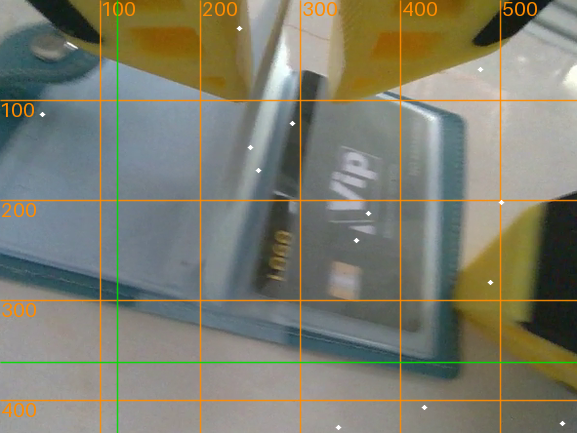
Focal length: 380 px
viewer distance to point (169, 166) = 0.127 meters
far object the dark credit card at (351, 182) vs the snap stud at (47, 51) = The dark credit card
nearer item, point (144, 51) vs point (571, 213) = Point (144, 51)
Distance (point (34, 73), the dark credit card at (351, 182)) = 0.103 meters
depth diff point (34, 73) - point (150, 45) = 0.036 meters
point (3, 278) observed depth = 0.101 meters
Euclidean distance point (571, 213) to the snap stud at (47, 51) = 0.147 meters
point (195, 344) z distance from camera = 0.106 meters
